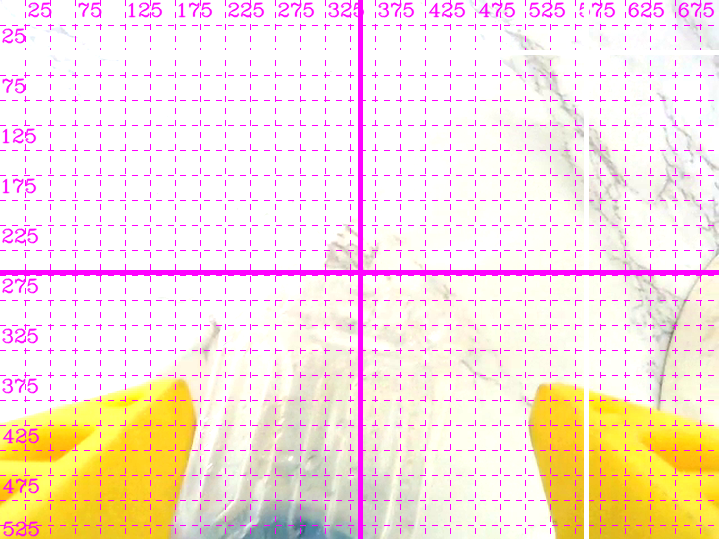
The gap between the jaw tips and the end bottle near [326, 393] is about 5.7 cm.
